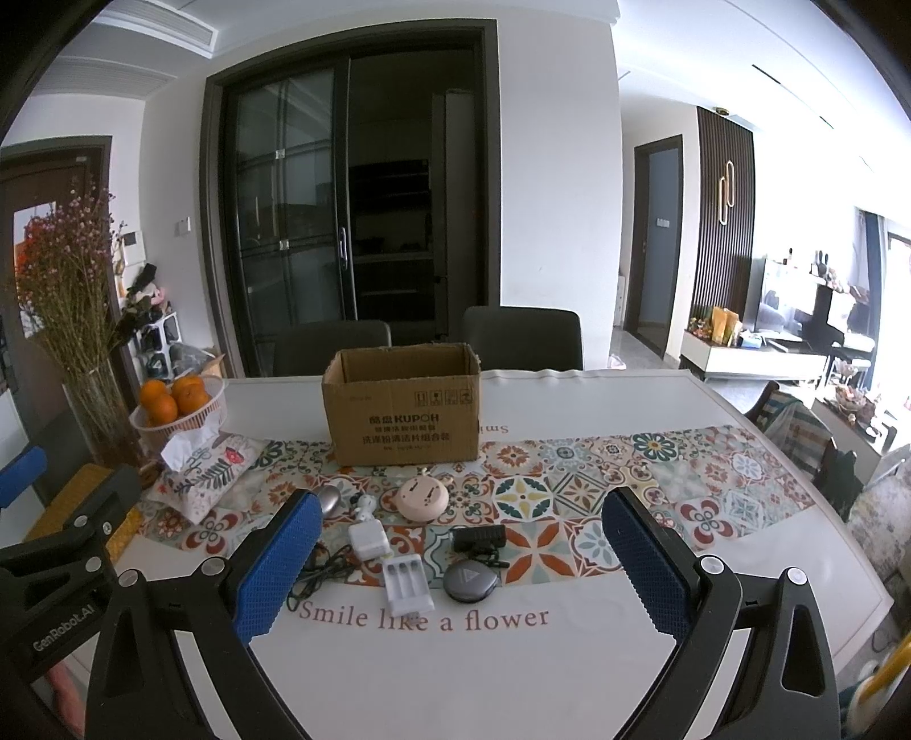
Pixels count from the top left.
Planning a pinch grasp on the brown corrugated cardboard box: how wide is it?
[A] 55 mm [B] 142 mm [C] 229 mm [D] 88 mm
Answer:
[C] 229 mm
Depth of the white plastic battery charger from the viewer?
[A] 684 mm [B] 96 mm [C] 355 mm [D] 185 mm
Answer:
[C] 355 mm
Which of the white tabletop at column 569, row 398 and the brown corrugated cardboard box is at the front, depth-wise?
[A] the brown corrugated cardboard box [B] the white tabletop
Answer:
[A] the brown corrugated cardboard box
